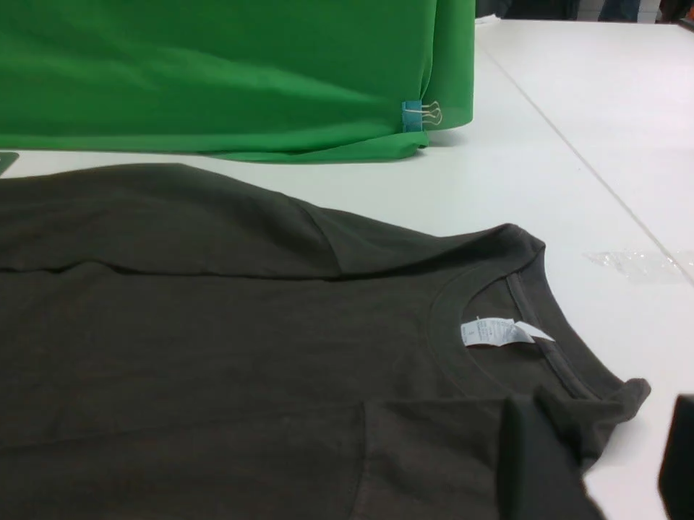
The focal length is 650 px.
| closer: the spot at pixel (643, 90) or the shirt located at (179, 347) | the shirt located at (179, 347) |
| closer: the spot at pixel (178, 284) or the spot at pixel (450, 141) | the spot at pixel (178, 284) |
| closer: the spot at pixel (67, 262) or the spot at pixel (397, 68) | the spot at pixel (67, 262) |
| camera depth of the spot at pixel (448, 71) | 67.1cm |
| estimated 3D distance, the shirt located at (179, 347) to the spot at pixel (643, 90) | 76.5cm |
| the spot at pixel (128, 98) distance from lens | 65.3cm |
